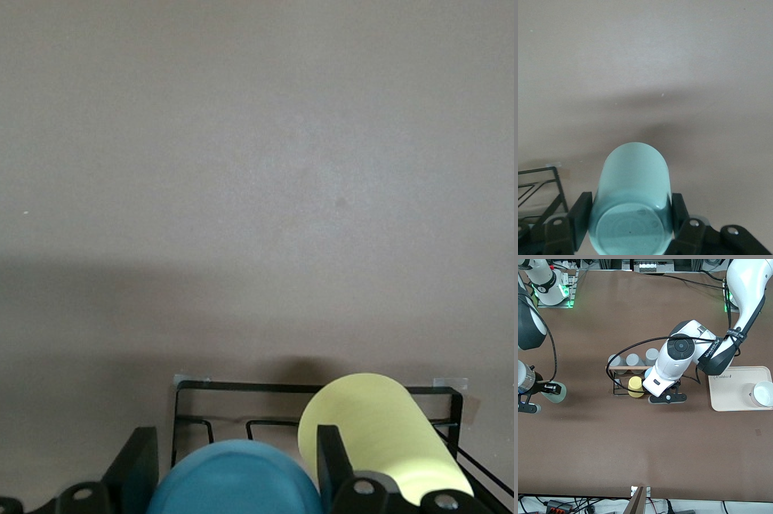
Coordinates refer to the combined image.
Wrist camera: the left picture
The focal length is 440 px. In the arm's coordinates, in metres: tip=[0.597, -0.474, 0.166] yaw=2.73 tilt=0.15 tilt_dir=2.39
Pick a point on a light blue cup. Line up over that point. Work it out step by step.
Light blue cup: pixel (233, 497)
Where the gripper would land: (237, 446)
Offset right in the picture ~ -0.005 m
Offset up in the picture ~ 0.006 m, ignoring height (the point only appears below the landing spot because of the viewpoint)
Picture right, in the arm's axes = (cos(yaw), sin(yaw)) = (cos(2.73), sin(2.73)) = (-0.916, 0.400)
Picture up, in the arm's axes = (-sin(yaw), cos(yaw)) = (-0.400, -0.916)
Move = offset right * picture right + offset up * picture up = -0.005 * (-0.916, 0.400) + 0.006 * (-0.400, -0.916) = (0.002, -0.007) m
New position = tip + move = (0.597, -0.474) + (0.002, -0.007) = (0.599, -0.481) m
Distance to move = sqrt(0.002**2 + (-0.007)**2) = 0.007 m
Already lined up (within 0.02 m)? 0.007 < 0.02, so yes
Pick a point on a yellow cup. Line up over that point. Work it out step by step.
Yellow cup: pixel (381, 434)
Where the gripper would land: (237, 446)
Offset right in the picture ~ 0.073 m
Offset up in the picture ~ -0.022 m, ignoring height (the point only appears above the landing spot because of the viewpoint)
Picture right, in the arm's axes = (cos(yaw), sin(yaw)) = (cos(2.73), sin(2.73)) = (-0.916, 0.400)
Picture up, in the arm's axes = (-sin(yaw), cos(yaw)) = (-0.400, -0.916)
Move = offset right * picture right + offset up * picture up = 0.073 * (-0.916, 0.400) + (-0.022) * (-0.400, -0.916) = (-0.058, 0.049) m
New position = tip + move = (0.597, -0.474) + (-0.058, 0.049) = (0.539, -0.425) m
Distance to move = sqrt((-0.058)**2 + 0.049**2) = 0.076 m
Already lined up (within 0.02 m)? 0.076 >= 0.02, so no
